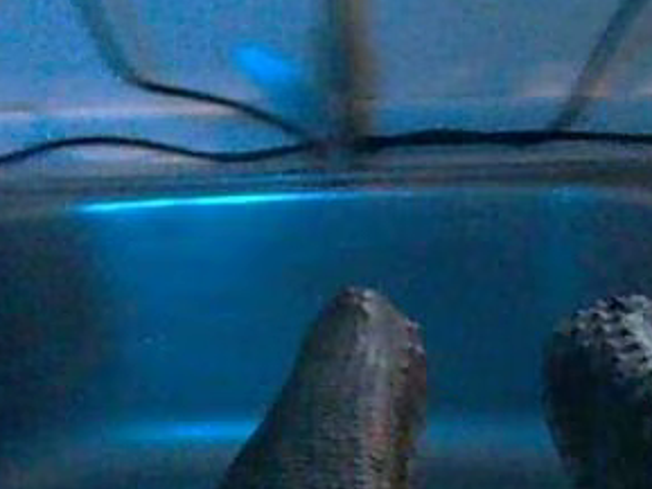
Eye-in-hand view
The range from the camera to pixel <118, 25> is 0.60m.
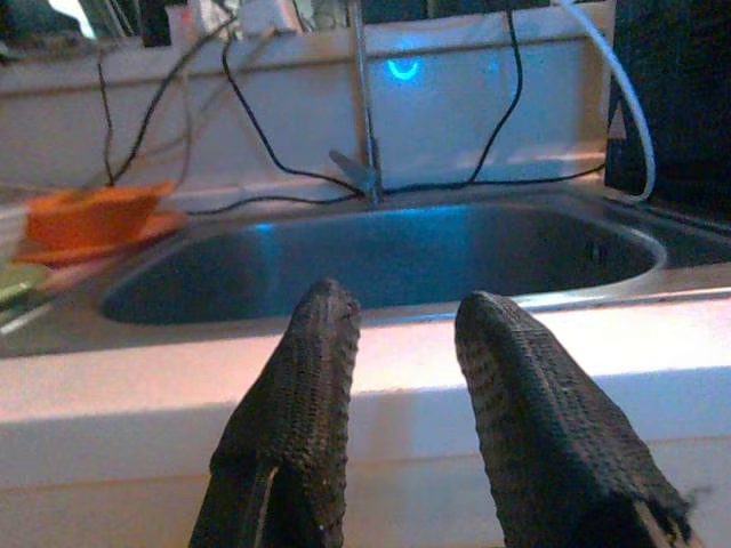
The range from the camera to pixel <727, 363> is 0.19m.
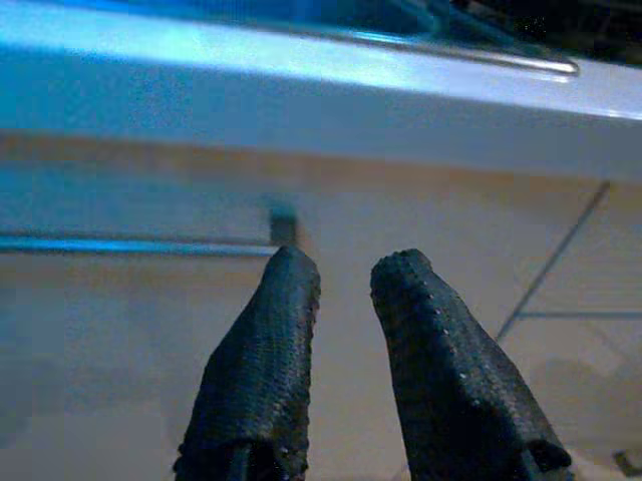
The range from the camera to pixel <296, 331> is 0.07m.
